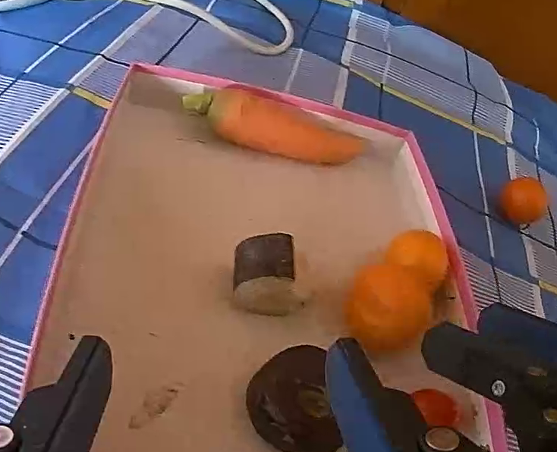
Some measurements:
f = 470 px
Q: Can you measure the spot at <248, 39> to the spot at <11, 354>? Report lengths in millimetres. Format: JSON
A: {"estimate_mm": 313}
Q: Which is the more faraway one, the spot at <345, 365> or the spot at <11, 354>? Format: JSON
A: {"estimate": "spot at <11, 354>"}
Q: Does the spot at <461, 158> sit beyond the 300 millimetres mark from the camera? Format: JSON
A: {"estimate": true}
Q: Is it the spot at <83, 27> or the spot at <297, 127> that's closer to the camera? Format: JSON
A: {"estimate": "spot at <297, 127>"}
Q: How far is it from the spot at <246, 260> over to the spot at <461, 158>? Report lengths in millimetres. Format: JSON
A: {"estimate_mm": 249}
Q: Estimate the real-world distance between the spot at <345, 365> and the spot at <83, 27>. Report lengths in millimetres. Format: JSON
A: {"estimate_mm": 340}
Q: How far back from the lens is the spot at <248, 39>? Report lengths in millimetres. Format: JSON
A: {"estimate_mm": 376}
